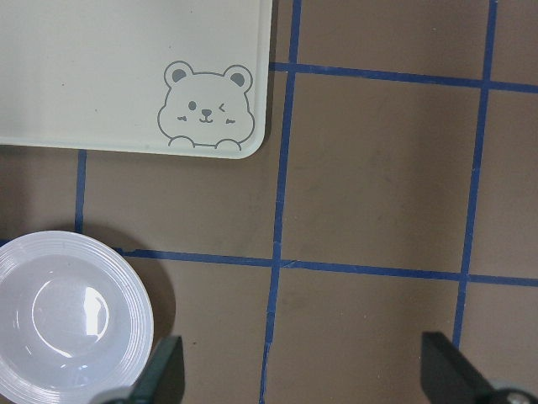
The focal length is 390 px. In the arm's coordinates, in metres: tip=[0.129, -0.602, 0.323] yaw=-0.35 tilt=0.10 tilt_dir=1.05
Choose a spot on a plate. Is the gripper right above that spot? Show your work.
Plate: at (77, 317)
Going straight down, the gripper lands at: (277, 246)
Gap right in the picture ≈ -0.249 m
Gap up in the picture ≈ -0.082 m
Picture right, in the arm's axes = (cos(yaw), sin(yaw)) = (cos(-0.35), sin(-0.35)) = (0.939, -0.343)
Picture up, in the arm's axes = (-sin(yaw), cos(yaw)) = (0.343, 0.939)
Move = gap right * picture right + gap up * picture up = -0.249 * (0.939, -0.343) + (-0.082) * (0.343, 0.939) = (-0.262, 0.008) m
New position = tip + move = (0.129, -0.602) + (-0.262, 0.008) = (-0.133, -0.594) m
Distance to move = sqrt((-0.262)^2 + 0.008^2) = 0.262 m
Lined up (within 0.02 m)? 0.262 >= 0.02, so no
